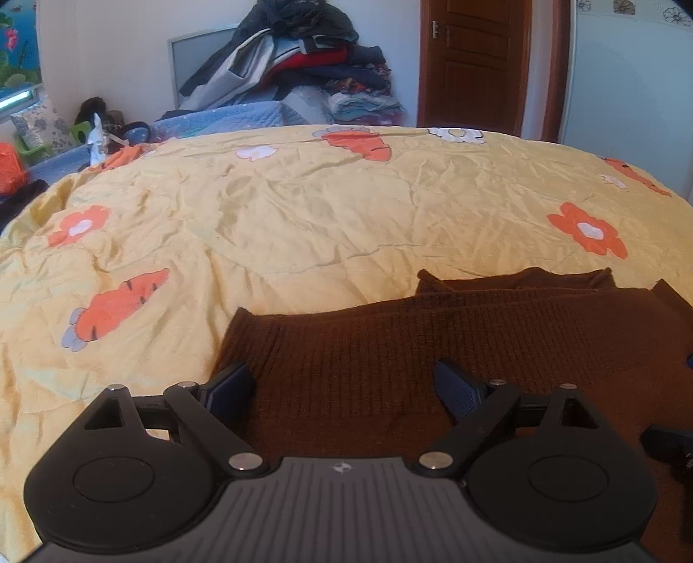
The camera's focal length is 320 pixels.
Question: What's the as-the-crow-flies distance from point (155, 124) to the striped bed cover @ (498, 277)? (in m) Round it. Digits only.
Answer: Not in this picture.

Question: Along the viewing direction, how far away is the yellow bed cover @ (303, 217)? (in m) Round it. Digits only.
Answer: 0.27

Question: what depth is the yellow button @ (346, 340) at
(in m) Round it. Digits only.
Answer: Not found.

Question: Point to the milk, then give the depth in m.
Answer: Not visible.

